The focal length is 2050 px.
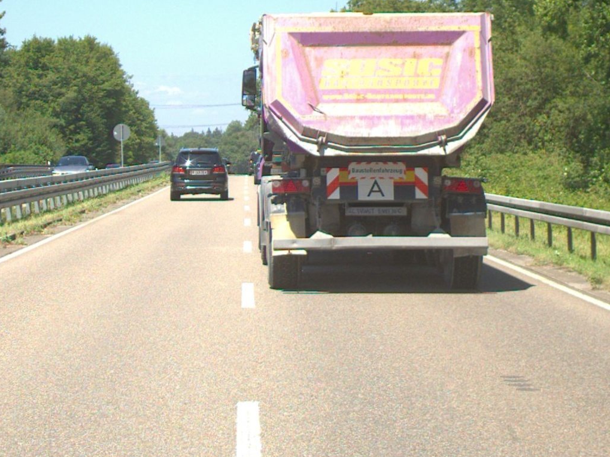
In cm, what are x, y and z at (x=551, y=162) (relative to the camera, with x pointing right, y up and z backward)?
(750, 201, -6308)

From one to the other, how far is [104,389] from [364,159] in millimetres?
8211

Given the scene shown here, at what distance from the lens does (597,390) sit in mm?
13750

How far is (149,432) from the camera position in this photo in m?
11.6

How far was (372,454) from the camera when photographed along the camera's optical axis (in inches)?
423

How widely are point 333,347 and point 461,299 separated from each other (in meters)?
5.79

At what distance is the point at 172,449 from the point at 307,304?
409 inches

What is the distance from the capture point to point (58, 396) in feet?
43.1

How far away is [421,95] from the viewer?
2135cm

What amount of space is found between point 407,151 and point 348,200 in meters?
1.19

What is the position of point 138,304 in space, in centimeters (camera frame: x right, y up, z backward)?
(-171, -78, -2115)

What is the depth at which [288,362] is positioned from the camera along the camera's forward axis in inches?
609

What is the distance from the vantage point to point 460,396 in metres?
13.4

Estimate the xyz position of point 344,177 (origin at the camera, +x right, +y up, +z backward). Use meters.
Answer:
(0.42, 0.53, -21.75)

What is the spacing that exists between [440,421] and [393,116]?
30.9 feet

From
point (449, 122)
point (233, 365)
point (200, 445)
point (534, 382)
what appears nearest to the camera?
point (200, 445)

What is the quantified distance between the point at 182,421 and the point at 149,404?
82cm

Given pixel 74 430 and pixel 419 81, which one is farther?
pixel 419 81

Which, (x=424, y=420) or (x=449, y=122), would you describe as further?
(x=449, y=122)

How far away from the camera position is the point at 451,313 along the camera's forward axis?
20.4 meters

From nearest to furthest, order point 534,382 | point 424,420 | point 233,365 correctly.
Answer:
point 424,420 → point 534,382 → point 233,365

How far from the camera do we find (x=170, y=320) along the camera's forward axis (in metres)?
19.4

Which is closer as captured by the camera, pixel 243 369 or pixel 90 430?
pixel 90 430
